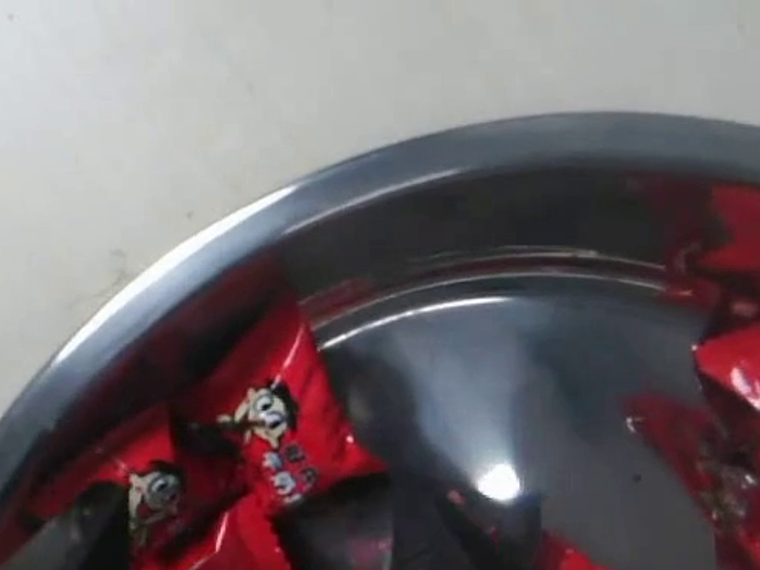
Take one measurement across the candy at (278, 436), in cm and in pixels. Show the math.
Actual size ≈ 3.2 cm
Edge pixels: (233, 348), (309, 496)
Size in pixels = √((309 - 233)² + (496 - 348)²) = 166 px
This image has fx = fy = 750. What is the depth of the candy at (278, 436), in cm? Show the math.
Distance from the camera = focal length × actual size / size in pixels = 750 × 3.2 / 166 = 14.5 cm
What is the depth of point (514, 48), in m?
0.156
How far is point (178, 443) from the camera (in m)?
0.139
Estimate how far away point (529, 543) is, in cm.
15.2
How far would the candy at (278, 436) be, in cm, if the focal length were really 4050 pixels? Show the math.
Distance from the camera = focal length × actual size / size in pixels = 4050 × 3.2 / 166 = 78.1 cm
